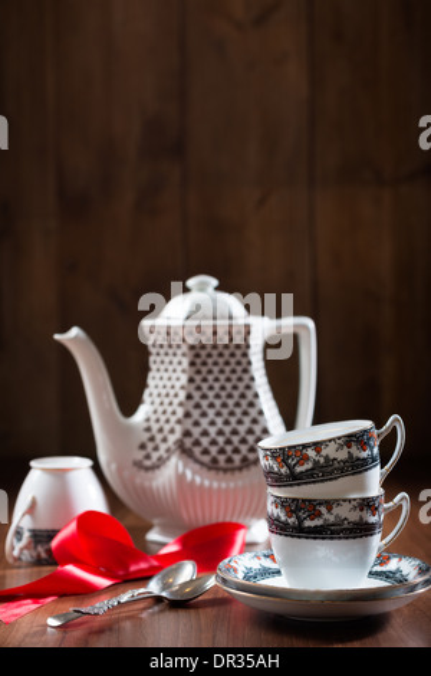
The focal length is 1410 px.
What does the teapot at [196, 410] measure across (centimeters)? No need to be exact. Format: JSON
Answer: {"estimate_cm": 21}
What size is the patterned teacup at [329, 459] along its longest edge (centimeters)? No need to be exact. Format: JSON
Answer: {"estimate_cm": 9}
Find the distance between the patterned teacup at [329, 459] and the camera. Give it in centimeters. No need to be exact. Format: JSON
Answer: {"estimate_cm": 87}
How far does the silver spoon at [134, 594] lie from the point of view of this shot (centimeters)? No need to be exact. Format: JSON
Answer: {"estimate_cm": 93}
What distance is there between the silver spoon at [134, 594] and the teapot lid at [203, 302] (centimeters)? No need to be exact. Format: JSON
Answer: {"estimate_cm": 30}
